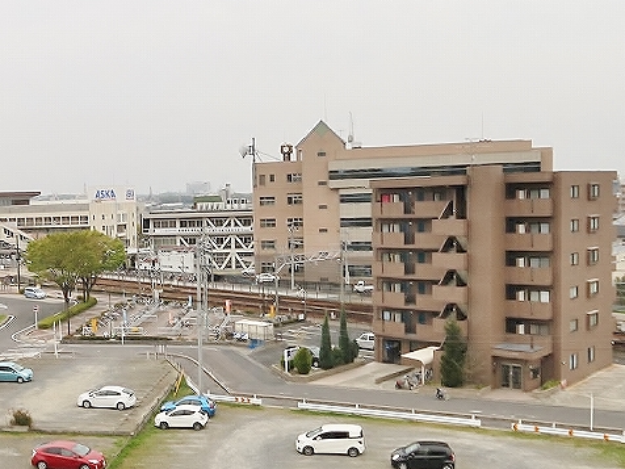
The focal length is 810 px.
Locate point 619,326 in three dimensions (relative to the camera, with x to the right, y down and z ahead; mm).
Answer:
(18499, 5914, 55271)

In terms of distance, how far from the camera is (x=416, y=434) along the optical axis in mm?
34111

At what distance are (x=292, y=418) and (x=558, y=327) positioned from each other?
50.4 ft

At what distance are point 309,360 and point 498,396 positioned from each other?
989cm

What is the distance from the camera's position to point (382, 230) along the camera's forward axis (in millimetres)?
47100

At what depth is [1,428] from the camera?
32.6m

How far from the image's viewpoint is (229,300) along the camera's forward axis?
237 feet

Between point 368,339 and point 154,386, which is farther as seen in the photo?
point 368,339

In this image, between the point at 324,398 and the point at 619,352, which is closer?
the point at 324,398

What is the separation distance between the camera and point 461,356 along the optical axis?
141 ft

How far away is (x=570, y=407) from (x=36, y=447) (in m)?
23.9

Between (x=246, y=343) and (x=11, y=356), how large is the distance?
52.3 feet

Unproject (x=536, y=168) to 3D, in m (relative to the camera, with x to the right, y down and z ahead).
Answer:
(19.93, -5.87, 81.16)

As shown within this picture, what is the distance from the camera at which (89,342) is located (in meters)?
54.7

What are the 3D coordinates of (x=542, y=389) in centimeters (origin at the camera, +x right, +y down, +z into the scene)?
(1098, 780, 4299)

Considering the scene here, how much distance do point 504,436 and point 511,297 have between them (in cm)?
1201

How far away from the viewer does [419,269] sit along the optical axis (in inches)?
1815

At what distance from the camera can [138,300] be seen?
76.5 meters

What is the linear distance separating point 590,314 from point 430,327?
8.10m

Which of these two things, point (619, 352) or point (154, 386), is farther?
point (619, 352)

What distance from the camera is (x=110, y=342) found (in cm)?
5472
